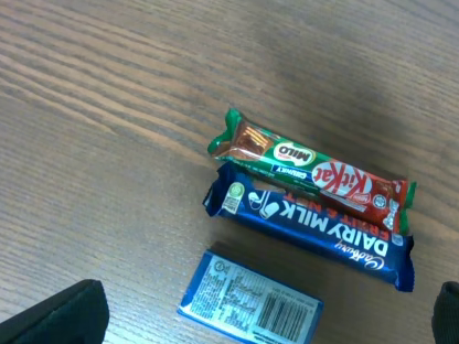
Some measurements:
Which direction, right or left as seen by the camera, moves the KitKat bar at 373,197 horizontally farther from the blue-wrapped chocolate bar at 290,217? right
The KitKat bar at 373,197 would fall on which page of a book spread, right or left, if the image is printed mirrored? left
